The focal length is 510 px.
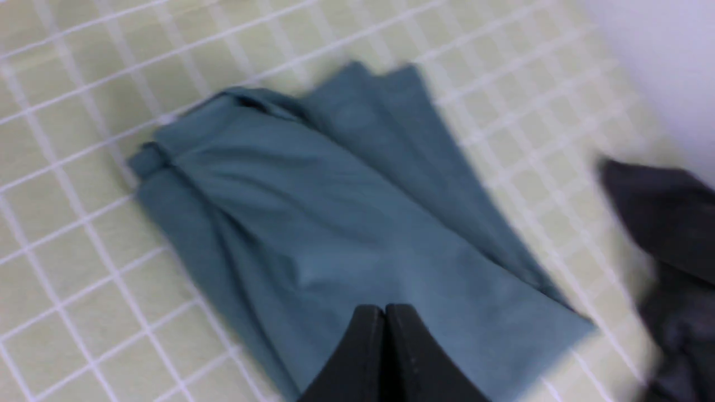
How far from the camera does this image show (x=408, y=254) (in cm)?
39.0

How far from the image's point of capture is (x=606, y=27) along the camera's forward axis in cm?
54.7

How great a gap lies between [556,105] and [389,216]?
0.245 metres

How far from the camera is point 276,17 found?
1.554 ft

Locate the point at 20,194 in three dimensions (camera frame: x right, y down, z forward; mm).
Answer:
(-258, -12, 377)

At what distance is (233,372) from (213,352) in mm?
22

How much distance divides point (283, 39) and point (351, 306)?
0.845 ft

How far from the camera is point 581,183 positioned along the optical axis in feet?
1.656

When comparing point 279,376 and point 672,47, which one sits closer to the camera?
point 279,376

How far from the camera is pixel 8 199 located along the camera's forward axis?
374 millimetres

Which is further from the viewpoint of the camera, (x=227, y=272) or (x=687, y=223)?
(x=687, y=223)

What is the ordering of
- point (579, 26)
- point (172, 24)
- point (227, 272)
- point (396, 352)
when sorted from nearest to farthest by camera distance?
point (396, 352)
point (227, 272)
point (172, 24)
point (579, 26)

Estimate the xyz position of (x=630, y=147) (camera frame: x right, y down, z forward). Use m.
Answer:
(0.275, -0.066, 0.533)

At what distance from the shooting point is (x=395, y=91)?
1.546 feet

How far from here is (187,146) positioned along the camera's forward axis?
0.373m

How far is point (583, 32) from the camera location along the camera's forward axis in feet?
1.846

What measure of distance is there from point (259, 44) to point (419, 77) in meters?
0.150

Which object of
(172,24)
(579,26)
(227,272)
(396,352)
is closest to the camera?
(396,352)

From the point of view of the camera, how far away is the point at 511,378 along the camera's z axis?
0.395 m

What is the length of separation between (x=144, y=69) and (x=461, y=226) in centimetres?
30.1

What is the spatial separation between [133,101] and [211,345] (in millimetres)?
209

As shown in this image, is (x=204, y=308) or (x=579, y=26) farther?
(x=579, y=26)

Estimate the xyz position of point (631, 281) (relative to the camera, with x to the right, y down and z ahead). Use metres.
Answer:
(0.253, 0.069, 0.489)
